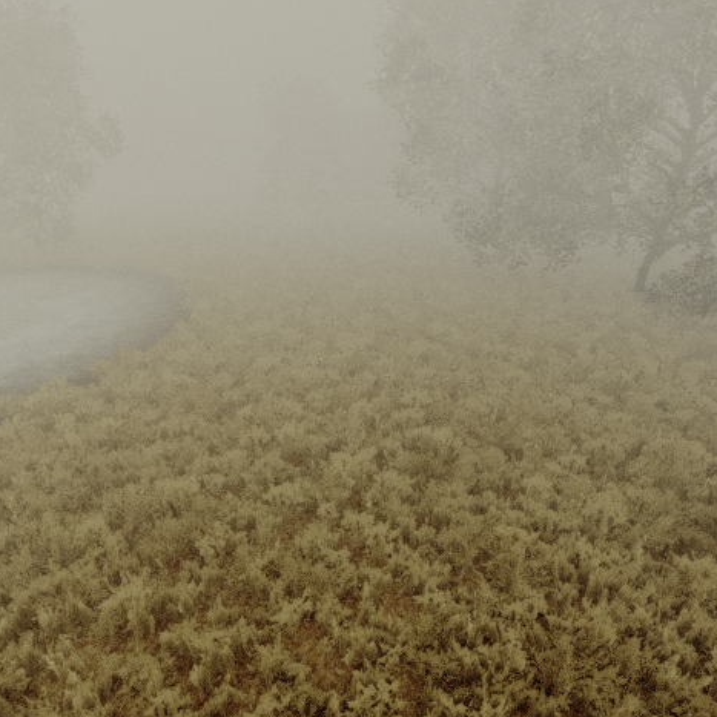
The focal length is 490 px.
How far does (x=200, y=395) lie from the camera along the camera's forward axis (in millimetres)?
10237

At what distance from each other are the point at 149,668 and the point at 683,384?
1331 centimetres

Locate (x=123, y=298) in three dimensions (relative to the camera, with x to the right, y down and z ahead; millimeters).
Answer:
(-9318, -2309, 19314)

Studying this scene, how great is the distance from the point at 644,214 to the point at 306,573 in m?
22.4

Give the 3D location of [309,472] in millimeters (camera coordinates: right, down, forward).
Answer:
(-877, 2022, 8480)

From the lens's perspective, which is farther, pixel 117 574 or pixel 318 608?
pixel 117 574

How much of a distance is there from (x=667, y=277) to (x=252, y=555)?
2031 cm

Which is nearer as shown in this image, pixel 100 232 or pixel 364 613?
pixel 364 613

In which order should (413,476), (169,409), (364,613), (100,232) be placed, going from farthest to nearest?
1. (100,232)
2. (169,409)
3. (413,476)
4. (364,613)

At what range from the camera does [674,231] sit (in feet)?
80.5

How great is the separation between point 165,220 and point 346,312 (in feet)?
108

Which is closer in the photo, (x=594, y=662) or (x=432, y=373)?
(x=594, y=662)

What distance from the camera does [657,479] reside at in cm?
857

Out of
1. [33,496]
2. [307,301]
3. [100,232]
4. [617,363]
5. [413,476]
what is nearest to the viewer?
[33,496]

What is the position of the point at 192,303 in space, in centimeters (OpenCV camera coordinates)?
(-613, -198, 1807)

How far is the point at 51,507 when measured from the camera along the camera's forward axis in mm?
6447

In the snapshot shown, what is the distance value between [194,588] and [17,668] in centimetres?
183

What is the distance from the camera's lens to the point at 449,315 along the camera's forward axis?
18.1 m

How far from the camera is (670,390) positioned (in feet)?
39.3

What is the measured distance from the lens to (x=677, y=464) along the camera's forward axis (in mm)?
8420

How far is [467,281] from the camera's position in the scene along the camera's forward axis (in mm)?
24821

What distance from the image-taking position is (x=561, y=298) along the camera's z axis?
21816 mm
